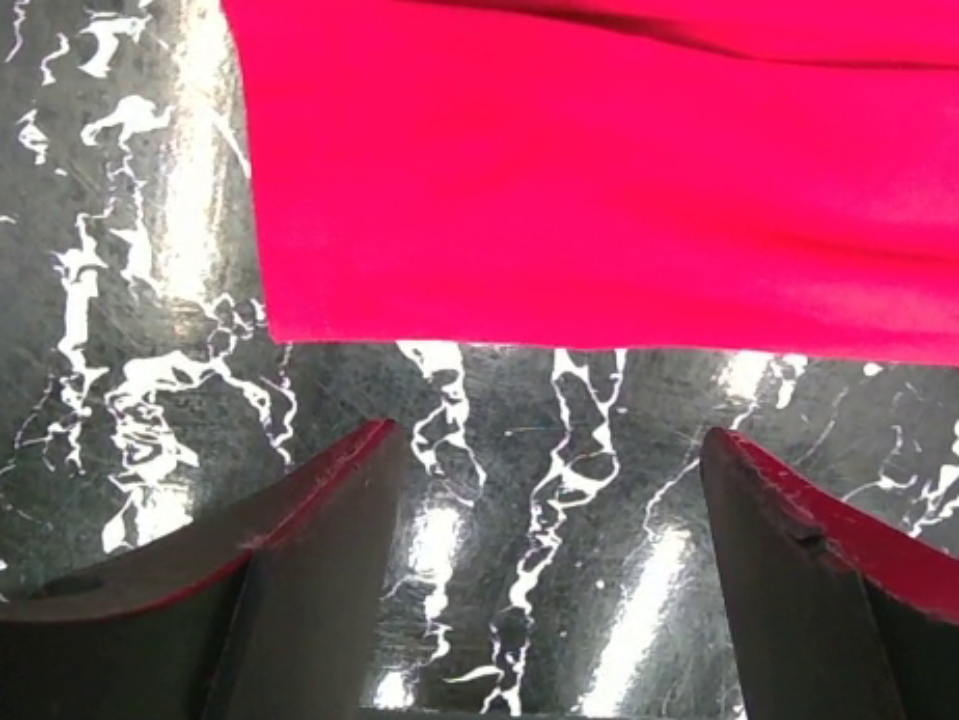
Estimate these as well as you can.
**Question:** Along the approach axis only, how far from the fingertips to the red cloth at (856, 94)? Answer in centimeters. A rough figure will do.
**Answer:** 12

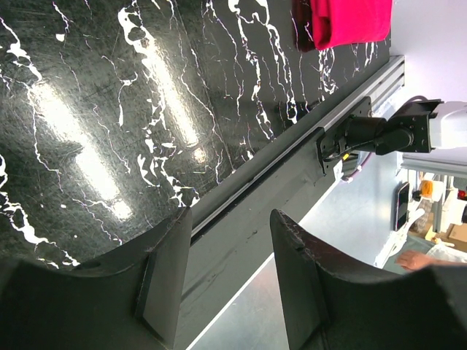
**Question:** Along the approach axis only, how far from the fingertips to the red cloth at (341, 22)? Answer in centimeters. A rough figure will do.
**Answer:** 36

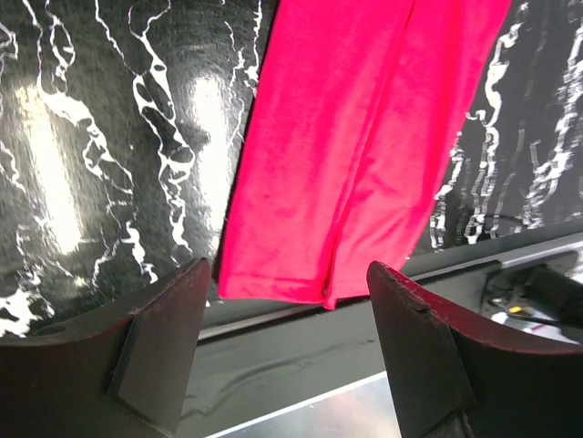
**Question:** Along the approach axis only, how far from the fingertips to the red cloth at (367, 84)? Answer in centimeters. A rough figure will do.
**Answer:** 20

